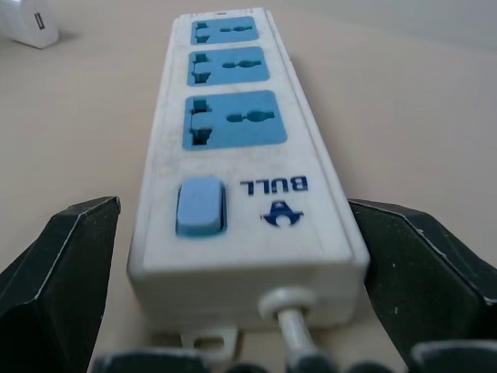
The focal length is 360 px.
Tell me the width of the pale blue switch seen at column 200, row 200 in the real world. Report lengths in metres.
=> 0.011 m
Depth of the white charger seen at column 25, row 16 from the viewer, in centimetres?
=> 25.1 cm
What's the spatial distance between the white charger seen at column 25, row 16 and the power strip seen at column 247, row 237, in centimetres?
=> 24.9 cm
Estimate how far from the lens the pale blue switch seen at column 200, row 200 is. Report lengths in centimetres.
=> 8.8 cm
